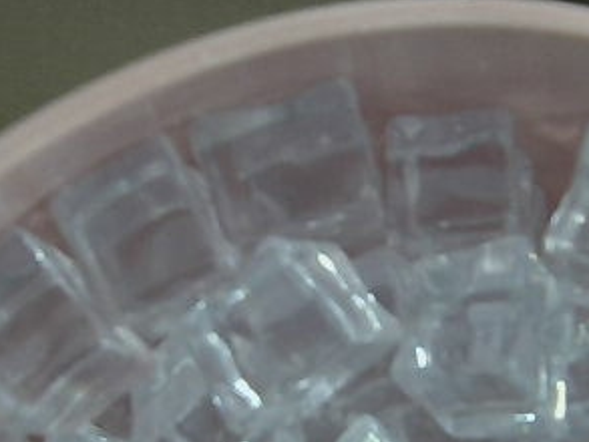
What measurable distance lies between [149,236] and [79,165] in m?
0.016

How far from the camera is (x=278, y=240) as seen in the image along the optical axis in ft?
0.454

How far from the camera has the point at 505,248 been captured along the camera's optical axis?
0.145 meters

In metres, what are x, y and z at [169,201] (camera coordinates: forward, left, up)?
(0.133, 0.018, 0.003)

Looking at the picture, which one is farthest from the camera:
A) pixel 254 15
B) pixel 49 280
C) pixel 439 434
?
pixel 254 15

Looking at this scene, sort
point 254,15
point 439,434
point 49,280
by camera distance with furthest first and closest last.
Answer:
point 254,15 → point 439,434 → point 49,280

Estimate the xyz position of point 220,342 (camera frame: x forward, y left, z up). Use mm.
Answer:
(141, 11, -19)

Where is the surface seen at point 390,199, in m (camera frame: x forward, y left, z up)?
(0.144, -0.015, 0.003)

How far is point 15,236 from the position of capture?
12.9 cm

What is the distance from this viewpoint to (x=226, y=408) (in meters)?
0.142

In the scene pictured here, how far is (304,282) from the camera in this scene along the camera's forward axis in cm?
14.2

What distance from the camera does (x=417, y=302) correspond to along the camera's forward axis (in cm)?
14.7

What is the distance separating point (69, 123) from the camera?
11.4cm

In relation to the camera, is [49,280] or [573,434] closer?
[49,280]

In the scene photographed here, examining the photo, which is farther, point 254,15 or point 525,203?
point 254,15

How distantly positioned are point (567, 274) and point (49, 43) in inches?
4.38

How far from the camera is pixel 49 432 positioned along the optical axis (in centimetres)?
14.0

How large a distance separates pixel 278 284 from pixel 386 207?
0.067 feet

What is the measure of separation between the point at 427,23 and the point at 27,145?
5.3 cm

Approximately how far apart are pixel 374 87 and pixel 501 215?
0.100 feet

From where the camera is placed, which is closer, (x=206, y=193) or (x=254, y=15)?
(x=206, y=193)

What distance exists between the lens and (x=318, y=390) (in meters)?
0.146

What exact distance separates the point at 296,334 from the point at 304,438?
1.9 cm
